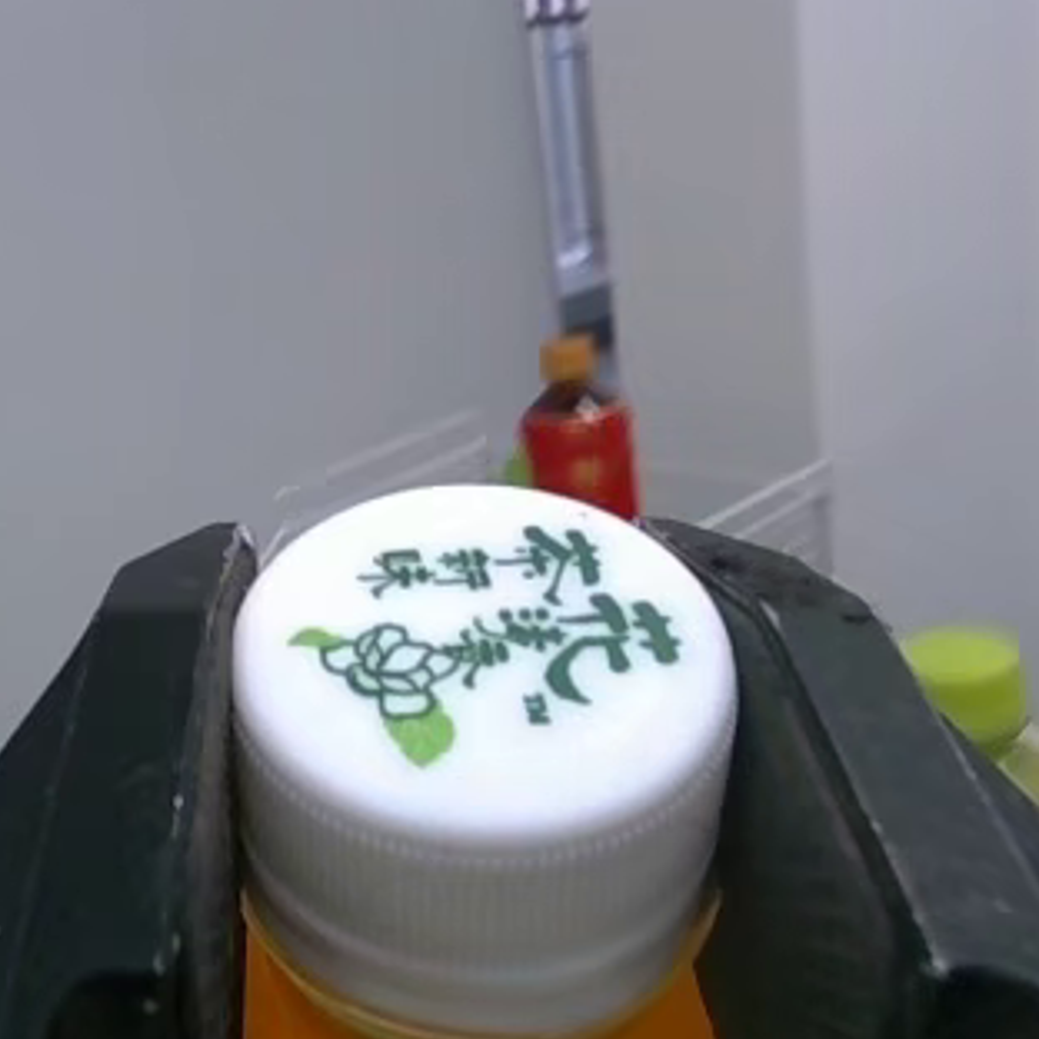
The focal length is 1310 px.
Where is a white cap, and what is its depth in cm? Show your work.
Position in the image: (484, 674)
Edges: (484, 487), (484, 1034)
Size in pixels = 1034 - 487 = 547 px
Physical size ≈ 3.4 cm
Depth = focal length · physical size / size in pixels = 1310 · 3.4 / 547 = 8.1 cm
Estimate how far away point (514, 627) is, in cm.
8.0
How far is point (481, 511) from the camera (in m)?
0.090
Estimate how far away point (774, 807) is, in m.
0.070
